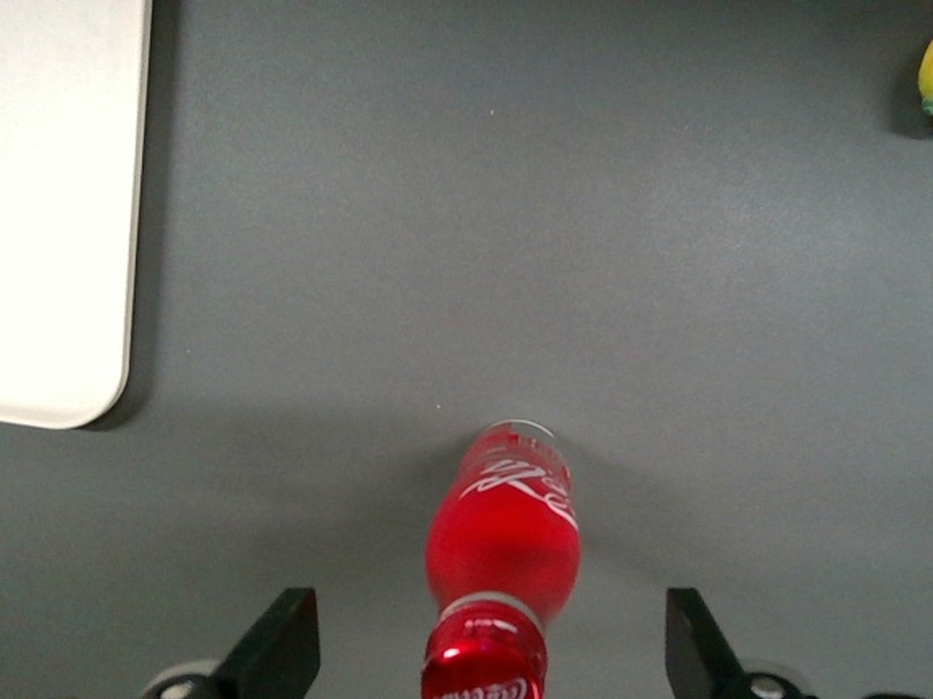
Question: Determine the displacement, expressed in the gripper frame, that brings the fingertips to the bottle @ 504,541.
Answer: Right by 0.4 cm, up by 0.7 cm and forward by 2.3 cm.

Question: Give the end-effector-frame move to the tray @ 66,212, all three parts.
Answer: Left by 20.8 cm, up by 11.8 cm and forward by 15.2 cm.

